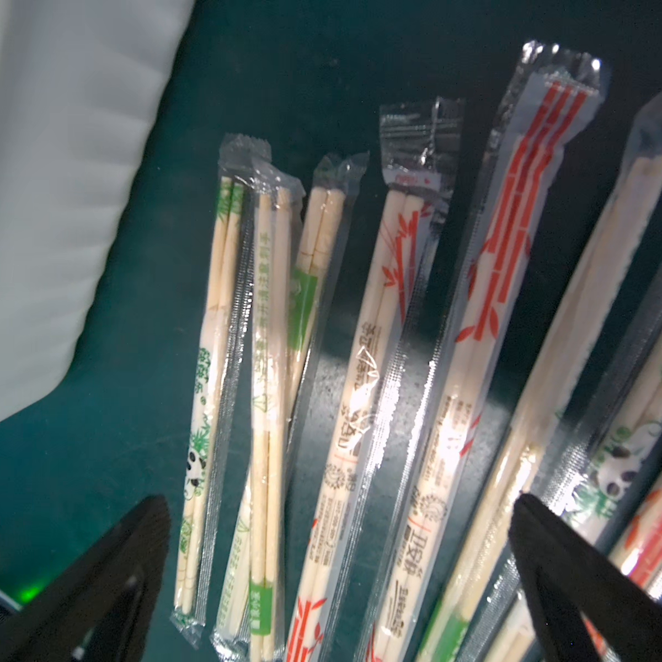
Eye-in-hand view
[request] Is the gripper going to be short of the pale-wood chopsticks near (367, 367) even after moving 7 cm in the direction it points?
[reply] No.
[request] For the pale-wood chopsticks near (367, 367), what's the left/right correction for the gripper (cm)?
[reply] 1.2 to the right
